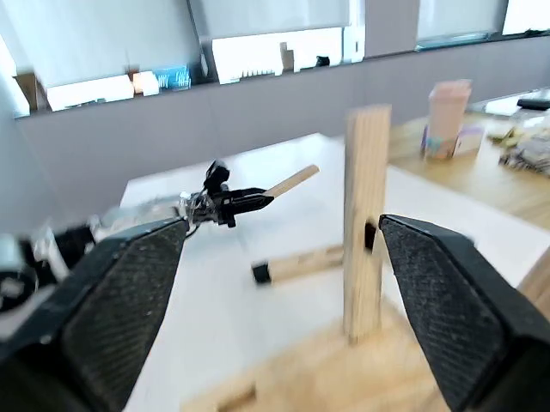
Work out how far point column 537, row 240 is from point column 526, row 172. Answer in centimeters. Around 28.3 centimeters, point to point.
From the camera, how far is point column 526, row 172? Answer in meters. Approximately 0.565 meters.
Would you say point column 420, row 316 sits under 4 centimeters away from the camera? Nope.
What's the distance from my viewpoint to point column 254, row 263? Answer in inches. It's 16.8 inches away.
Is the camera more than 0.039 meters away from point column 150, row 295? Yep.
